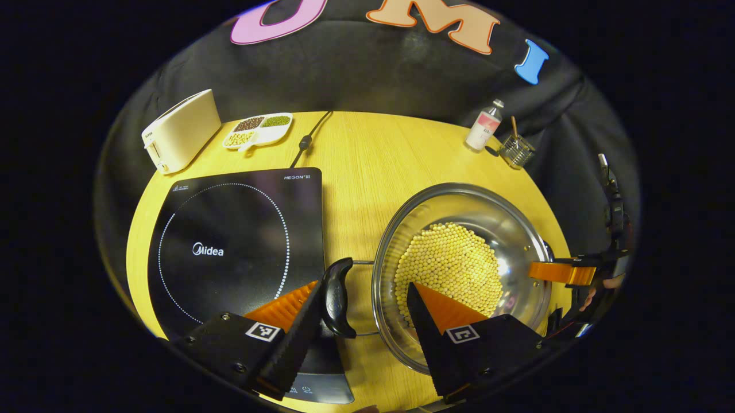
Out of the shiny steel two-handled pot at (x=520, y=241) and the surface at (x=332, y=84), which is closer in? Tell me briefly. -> I'd say the shiny steel two-handled pot at (x=520, y=241).
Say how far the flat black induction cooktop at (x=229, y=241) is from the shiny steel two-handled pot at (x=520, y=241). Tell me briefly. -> Roughly 36.6cm.
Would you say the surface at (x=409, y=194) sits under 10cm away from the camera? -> No.
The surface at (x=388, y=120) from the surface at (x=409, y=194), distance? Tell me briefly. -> Approximately 27.4cm.
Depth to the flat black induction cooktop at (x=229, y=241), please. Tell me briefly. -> Estimated at 14.4cm.
